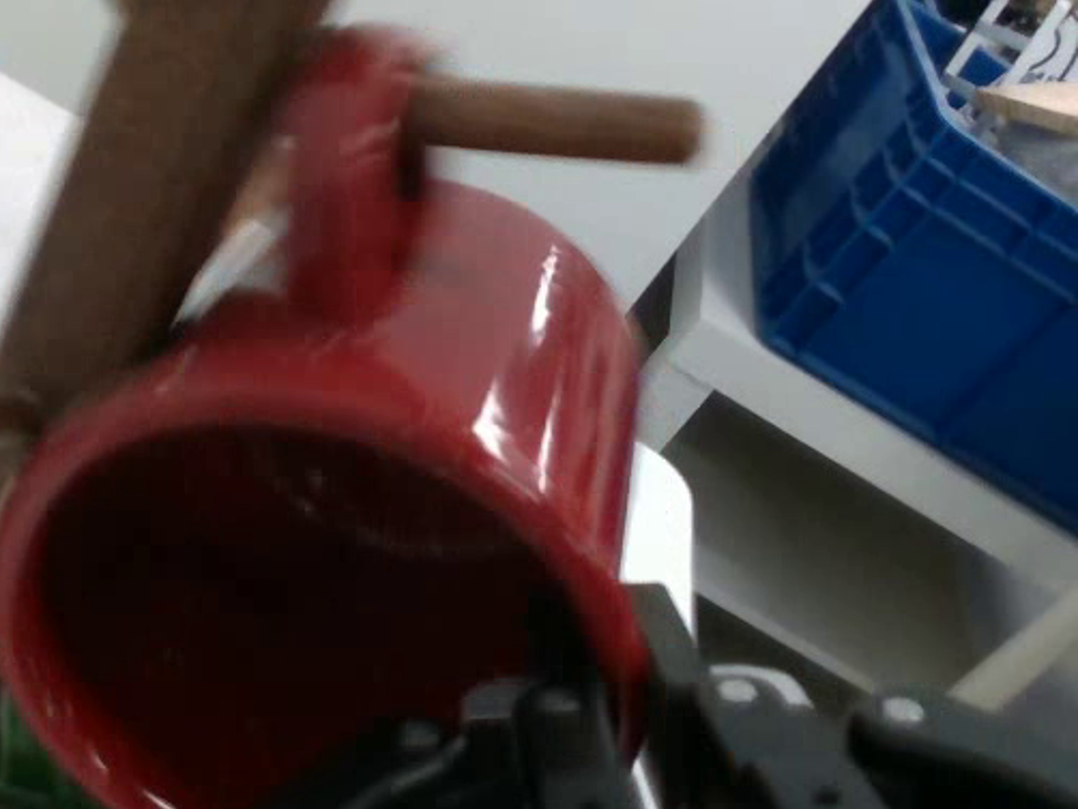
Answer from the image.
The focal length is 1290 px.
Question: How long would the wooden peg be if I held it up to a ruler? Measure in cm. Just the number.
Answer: 3.7

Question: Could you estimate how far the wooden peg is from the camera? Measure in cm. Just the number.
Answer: 16.3

